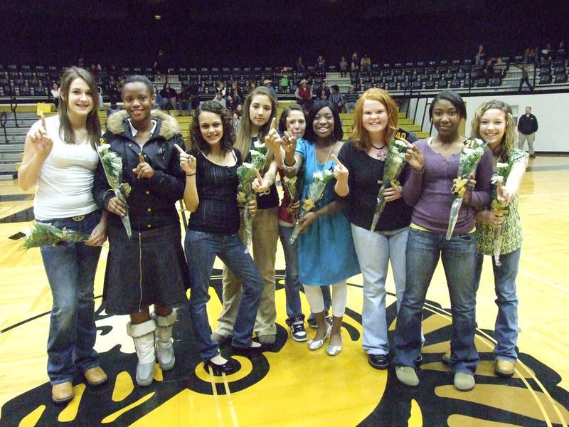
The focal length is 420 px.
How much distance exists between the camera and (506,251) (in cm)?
244

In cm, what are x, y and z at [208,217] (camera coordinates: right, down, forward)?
(-46, 2, 249)

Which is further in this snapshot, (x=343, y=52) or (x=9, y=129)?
(x=343, y=52)

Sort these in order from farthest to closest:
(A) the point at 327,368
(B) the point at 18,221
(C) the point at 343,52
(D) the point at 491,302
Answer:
(C) the point at 343,52, (B) the point at 18,221, (D) the point at 491,302, (A) the point at 327,368

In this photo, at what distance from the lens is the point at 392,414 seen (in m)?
2.21

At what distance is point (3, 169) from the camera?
11.1 metres

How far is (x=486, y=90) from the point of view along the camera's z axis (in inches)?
596

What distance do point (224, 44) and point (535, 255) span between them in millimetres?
17637

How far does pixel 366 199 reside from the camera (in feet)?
8.22

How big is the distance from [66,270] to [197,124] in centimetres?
109

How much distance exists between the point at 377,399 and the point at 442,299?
1584 mm

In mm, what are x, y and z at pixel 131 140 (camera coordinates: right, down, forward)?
(-844, -403, 2311)

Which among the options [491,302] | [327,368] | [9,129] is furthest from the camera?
[9,129]

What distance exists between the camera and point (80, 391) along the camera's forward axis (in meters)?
2.47

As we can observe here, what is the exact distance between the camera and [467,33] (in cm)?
1827

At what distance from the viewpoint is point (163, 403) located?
2344 mm

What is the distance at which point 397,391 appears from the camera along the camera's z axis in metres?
2.40

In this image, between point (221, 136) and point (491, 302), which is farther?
point (491, 302)

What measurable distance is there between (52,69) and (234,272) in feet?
55.5

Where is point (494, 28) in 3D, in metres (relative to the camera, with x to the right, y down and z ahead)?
(9.00, -7.93, 17.89)

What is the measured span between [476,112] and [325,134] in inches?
36.0

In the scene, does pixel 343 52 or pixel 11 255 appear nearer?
pixel 11 255

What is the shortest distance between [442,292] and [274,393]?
2.03m
